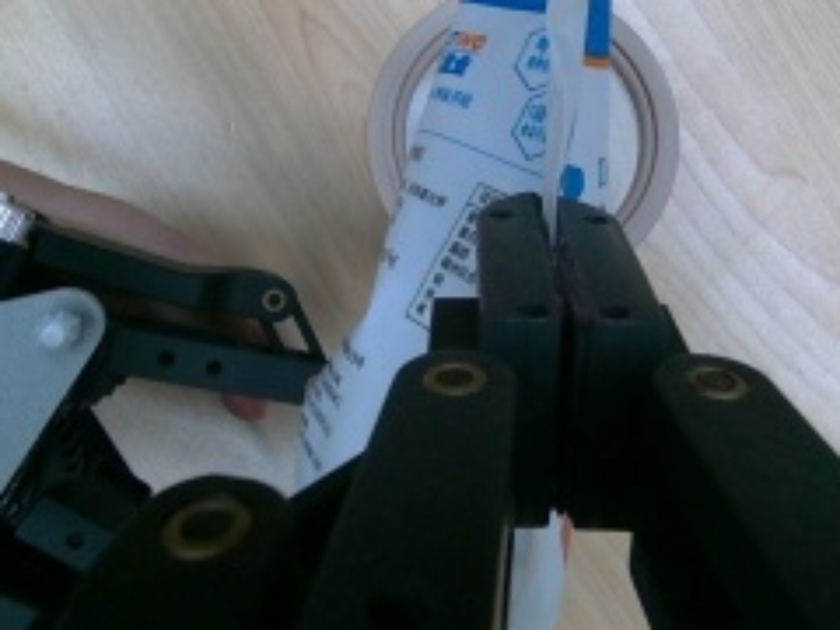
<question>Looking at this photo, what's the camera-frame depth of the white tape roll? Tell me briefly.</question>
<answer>Close to 19.4 cm.</answer>
